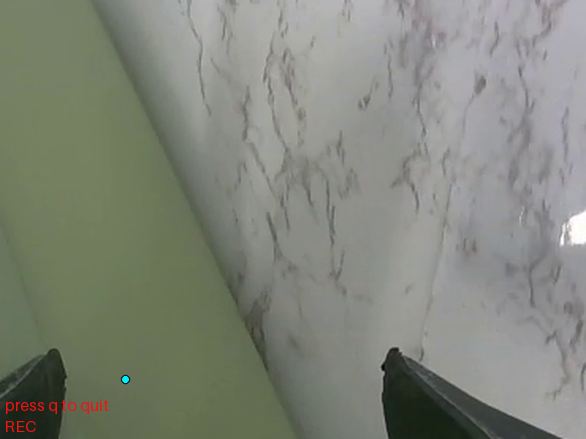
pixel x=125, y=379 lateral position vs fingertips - 2.8 centimeters left
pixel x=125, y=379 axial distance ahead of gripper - 1.3 centimeters
